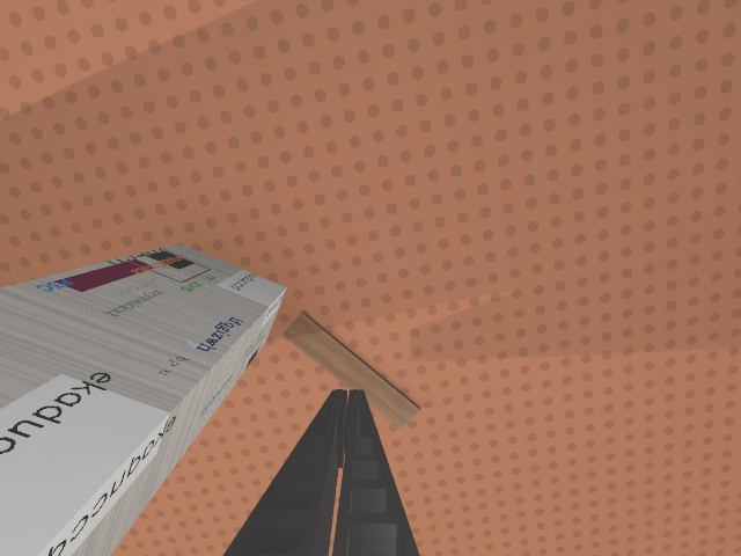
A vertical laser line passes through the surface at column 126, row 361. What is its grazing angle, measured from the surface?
about 0°
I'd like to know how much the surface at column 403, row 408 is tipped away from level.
about 0°
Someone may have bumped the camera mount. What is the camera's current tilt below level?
about 76°
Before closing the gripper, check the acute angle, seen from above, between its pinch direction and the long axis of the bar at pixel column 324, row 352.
about 42°
